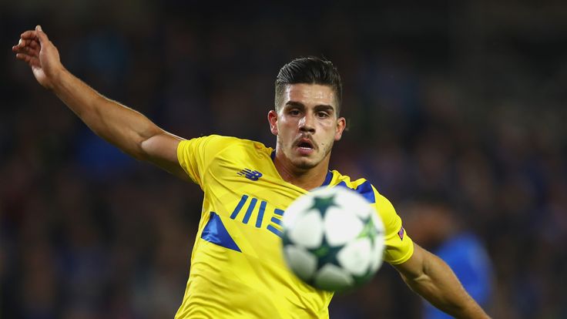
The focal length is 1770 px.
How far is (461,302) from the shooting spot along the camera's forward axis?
30.3 ft

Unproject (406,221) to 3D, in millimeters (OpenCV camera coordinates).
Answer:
(1081, 545, 15523)

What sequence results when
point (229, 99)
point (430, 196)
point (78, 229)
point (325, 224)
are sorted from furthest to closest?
point (229, 99) > point (78, 229) > point (430, 196) > point (325, 224)

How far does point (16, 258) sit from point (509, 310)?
525 centimetres

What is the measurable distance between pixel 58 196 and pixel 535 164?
254 inches

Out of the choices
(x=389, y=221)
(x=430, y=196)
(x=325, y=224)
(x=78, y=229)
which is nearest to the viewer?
(x=325, y=224)

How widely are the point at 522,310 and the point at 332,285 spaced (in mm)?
11970

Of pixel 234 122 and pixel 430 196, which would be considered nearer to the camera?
pixel 430 196

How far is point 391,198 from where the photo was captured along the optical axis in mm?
19125

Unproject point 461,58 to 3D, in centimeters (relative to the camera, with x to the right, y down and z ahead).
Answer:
(216, -122, 2141)

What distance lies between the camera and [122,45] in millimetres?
21062

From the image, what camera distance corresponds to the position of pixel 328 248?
7203mm

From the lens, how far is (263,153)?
898cm

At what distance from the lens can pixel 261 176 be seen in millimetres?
8672

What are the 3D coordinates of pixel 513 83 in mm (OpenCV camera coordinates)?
(2954, -975, 22672)

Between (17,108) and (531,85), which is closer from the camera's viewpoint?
(17,108)

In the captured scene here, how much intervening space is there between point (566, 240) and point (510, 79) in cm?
302

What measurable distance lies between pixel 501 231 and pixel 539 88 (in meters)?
3.58

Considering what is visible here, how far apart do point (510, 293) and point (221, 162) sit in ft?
36.1

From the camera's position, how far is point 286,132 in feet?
28.6

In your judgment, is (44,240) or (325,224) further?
(44,240)

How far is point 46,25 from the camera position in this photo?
811 inches

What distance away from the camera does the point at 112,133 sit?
28.7ft
